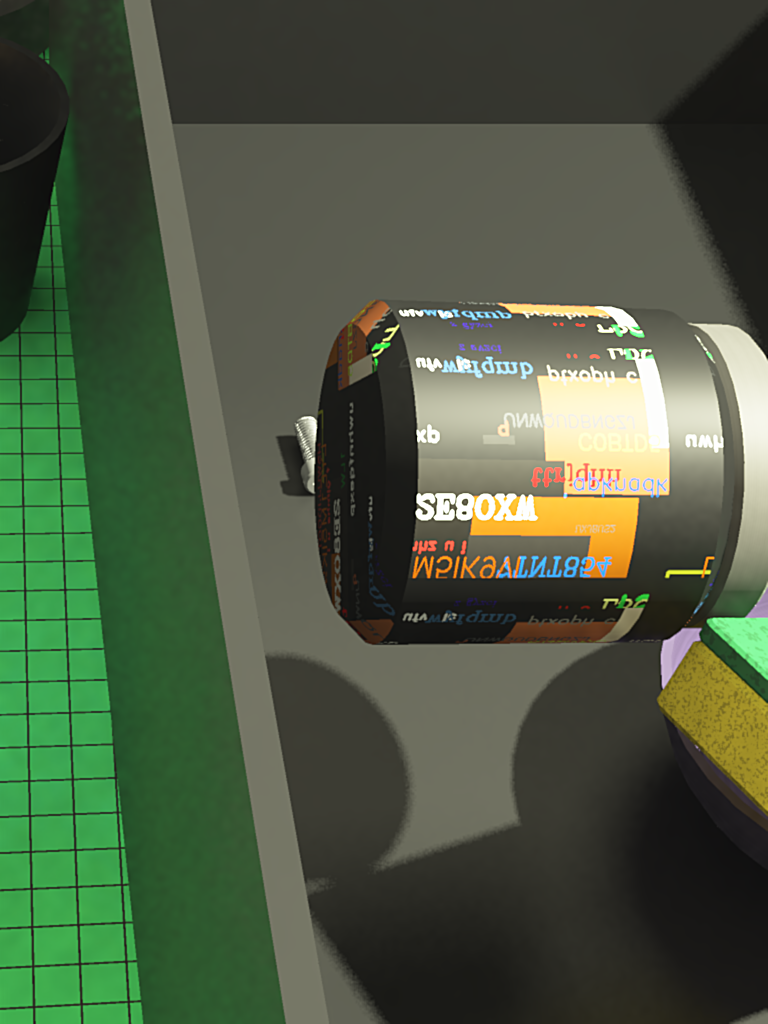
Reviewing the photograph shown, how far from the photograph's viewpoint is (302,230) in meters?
0.786

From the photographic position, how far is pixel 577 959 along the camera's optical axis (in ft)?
1.869

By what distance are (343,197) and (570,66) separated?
11.3 cm

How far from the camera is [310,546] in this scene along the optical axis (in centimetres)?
66.9

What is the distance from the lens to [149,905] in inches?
20.10

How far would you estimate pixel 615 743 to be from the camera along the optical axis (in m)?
0.626

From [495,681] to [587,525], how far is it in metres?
0.164

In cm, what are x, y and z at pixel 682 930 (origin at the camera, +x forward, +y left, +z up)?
(58.1, -8.4, -11.7)

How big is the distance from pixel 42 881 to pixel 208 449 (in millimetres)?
229

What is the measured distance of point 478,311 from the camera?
19.65 inches

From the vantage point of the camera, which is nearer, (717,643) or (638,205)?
(717,643)

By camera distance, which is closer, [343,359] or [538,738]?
[343,359]

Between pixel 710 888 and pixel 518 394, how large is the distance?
18.7cm

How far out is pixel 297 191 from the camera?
80.3 cm

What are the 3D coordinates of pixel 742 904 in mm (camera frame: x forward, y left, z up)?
(589, -102, -112)

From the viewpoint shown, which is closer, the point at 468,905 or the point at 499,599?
the point at 499,599

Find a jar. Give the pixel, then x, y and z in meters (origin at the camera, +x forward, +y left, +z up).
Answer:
(540,474), at (0.476, -0.036, 0.009)

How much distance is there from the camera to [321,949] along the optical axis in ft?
1.844
